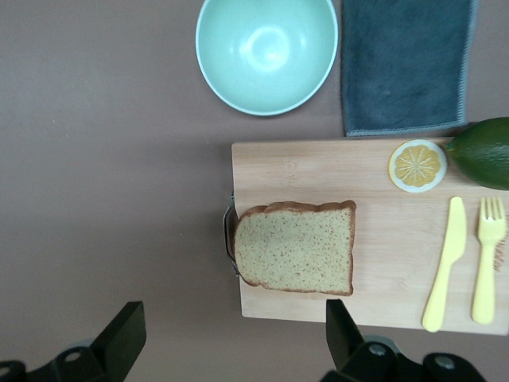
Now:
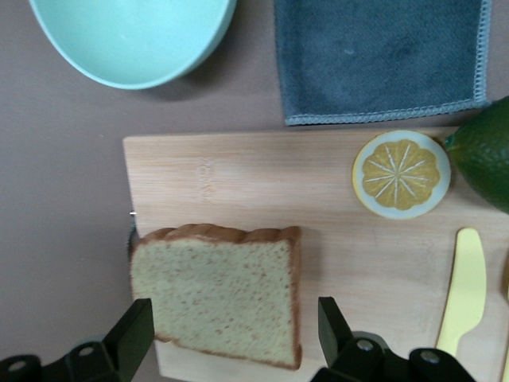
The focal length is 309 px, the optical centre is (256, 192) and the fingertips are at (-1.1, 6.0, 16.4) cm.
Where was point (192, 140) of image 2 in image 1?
[283, 145]
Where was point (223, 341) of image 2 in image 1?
[300, 280]
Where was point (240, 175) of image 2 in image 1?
[315, 168]
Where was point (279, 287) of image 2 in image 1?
[342, 239]
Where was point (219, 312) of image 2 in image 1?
[299, 260]
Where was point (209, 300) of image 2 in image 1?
[293, 252]
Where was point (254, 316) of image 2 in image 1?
[323, 260]
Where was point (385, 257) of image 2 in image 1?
[407, 217]
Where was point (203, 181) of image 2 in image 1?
[289, 173]
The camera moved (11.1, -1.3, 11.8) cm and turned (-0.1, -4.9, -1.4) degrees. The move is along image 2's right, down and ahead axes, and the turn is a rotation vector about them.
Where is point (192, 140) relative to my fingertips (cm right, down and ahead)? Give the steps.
Same point in image 1: (283, 145)
Lens distortion: small
Without the rotation = (283, 145) rotated by (0.1, 4.9, 1.4) degrees = (311, 145)
Disparity in x = 311 − 192 = 119 px
Pixels from centre = 311 − 256 = 55 px
Depth = (focal length × move right − pixels from centre × move ahead) / disparity = (309 × 11.1 − 55 × 11.8) / 119 = (3429.9 − 649) / 119 = 2780.9 / 119 = 23.4 cm
Right of the camera = (x − centre x) × depth / focal length = (192 − 256) × 23.4 / 309 = -4.8 cm
Down from the camera = (y − centre y) × depth / focal length = (140 − 192) × 23.4 / 309 = -3.9 cm
Offset = (right, down, depth) − fingertips = (-4.8, -3.9, 23.4) − (-1.1, 6.0, 16.4) = (-3.7, -9.9, 7.0) cm
Between the fingers? no
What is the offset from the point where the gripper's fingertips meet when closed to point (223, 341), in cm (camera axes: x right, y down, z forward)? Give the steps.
Same point in image 1: (300, 280)
Lens distortion: small
Without the rotation = (300, 280) rotated by (0.1, 4.9, 1.4) degrees = (325, 282)
Disparity in x = 325 − 223 = 102 px
Pixels from centre = 325 − 256 = 69 px
Depth = (focal length × move right − pixels from centre × move ahead) / disparity = (309 × 11.1 − 69 × 11.8) / 102 = (3429.9 − 814.2) / 102 = 2615.7 / 102 = 25.6 cm
Right of the camera = (x − centre x) × depth / focal length = (223 − 256) × 25.6 / 309 = -2.7 cm
Down from the camera = (y − centre y) × depth / focal length = (341 − 192) × 25.6 / 309 = 12.3 cm
Offset = (right, down, depth) − fingertips = (-2.7, 12.3, 25.6) − (-1.1, 6.0, 16.4) = (-1.6, 6.3, 9.2) cm
Between the fingers? no
